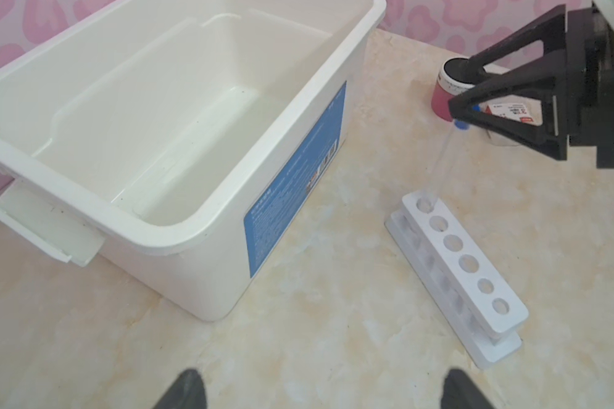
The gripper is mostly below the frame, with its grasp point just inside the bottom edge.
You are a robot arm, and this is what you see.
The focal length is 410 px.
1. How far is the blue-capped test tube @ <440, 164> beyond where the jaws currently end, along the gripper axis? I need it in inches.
15.1 inches
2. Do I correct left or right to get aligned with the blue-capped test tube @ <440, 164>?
right
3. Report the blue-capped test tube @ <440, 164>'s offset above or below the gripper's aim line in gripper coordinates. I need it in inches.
5.8 inches down
